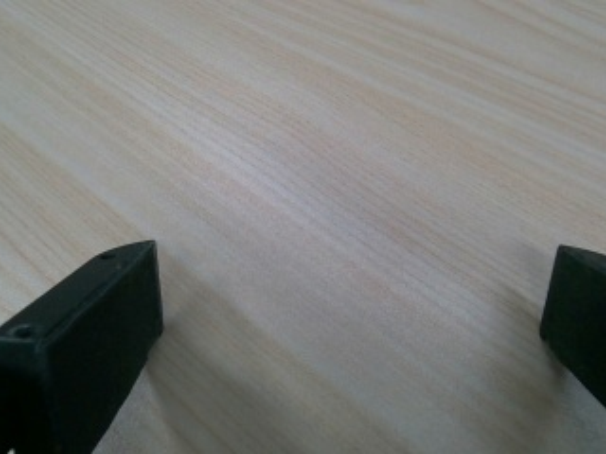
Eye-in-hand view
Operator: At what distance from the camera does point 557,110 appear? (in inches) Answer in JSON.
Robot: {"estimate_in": 5.1}
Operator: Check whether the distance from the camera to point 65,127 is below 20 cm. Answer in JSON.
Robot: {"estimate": true}
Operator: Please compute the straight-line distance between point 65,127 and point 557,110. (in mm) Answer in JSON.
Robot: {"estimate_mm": 155}
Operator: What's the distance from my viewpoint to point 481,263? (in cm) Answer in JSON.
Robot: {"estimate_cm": 10.5}
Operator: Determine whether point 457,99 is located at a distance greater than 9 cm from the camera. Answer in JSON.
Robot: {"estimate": true}
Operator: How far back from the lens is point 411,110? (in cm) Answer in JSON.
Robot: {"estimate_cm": 12.9}
